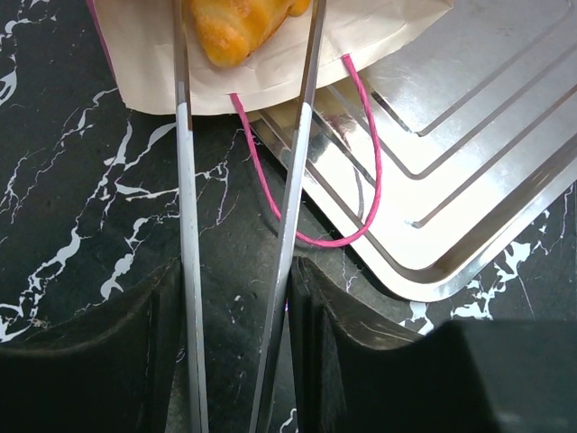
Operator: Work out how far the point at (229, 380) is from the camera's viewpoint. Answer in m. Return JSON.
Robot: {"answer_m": 0.220}
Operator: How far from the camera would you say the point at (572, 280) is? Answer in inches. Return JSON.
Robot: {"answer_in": 10.4}
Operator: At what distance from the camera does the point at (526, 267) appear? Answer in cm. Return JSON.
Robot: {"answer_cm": 26.1}
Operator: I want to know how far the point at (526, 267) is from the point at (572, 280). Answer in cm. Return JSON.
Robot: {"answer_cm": 3.1}
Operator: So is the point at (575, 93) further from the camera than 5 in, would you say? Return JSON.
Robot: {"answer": true}
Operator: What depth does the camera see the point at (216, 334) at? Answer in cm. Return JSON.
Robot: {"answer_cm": 22.4}
